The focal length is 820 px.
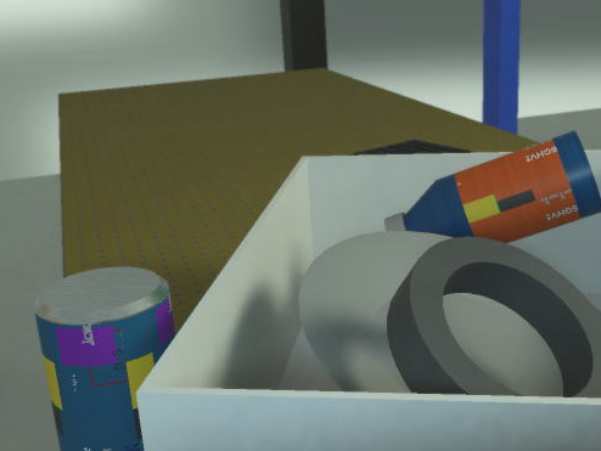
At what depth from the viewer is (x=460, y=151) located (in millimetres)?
1088

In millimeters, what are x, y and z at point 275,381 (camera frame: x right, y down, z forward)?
(-16, 102, 533)

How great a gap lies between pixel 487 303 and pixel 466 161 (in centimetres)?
18.5

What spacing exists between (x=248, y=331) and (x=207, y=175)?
2.211 ft

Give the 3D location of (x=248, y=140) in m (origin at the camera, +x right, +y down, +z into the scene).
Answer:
(-0.084, -0.138, 1.324)

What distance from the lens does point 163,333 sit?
0.402m

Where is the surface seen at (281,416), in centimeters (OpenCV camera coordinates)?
(-0.7, 7.1, 30.1)

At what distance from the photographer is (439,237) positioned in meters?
0.506

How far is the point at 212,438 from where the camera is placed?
0.309m

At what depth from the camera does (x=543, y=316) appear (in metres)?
0.398

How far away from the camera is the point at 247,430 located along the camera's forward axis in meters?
0.305

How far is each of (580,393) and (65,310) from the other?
236 millimetres

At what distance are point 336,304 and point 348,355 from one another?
1.57 inches

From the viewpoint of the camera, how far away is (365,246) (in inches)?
18.85

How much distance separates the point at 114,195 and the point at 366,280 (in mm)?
656

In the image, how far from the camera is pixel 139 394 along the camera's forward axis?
0.308 metres

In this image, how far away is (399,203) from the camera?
657mm
